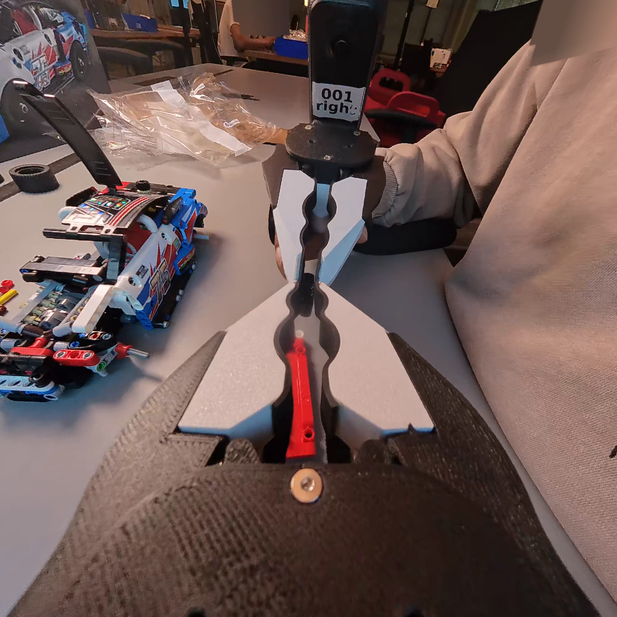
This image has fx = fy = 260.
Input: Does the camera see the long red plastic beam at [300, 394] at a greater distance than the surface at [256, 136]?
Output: No
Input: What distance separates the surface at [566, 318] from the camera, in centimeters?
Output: 17.0 cm
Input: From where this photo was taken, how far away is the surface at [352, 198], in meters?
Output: 0.186 m
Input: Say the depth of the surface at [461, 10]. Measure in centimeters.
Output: 425.6 cm
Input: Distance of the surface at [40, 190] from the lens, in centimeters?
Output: 34.9 cm
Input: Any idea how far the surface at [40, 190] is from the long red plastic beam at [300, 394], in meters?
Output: 0.450 m
